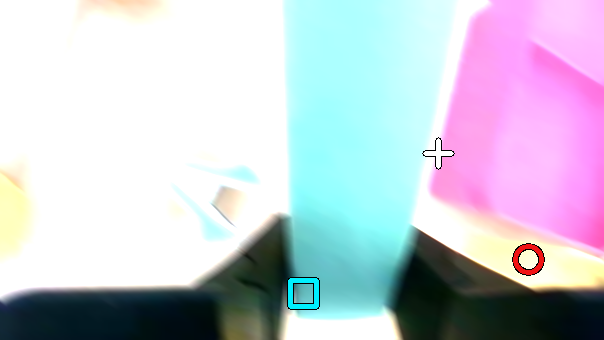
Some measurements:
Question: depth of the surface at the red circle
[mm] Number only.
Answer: 213

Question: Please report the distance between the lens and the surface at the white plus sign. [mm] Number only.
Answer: 238

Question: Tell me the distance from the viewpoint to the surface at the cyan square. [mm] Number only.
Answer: 80

